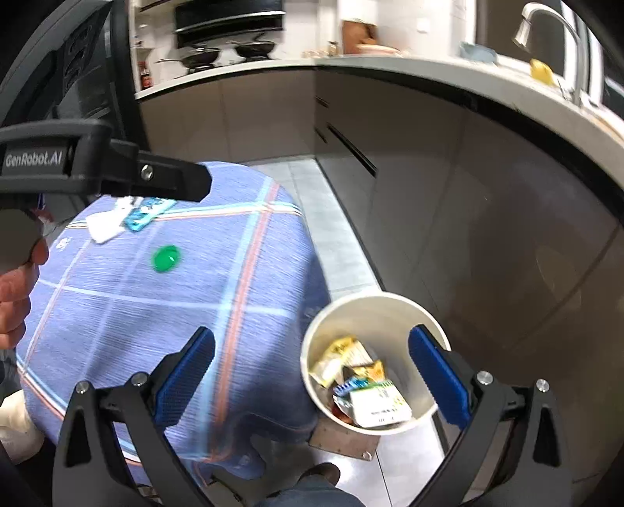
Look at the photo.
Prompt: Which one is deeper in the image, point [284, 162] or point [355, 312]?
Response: Point [284, 162].

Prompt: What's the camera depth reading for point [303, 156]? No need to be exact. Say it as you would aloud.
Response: One hundred seventy-one centimetres.

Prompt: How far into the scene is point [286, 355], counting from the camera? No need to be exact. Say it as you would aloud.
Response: Twenty-one centimetres.

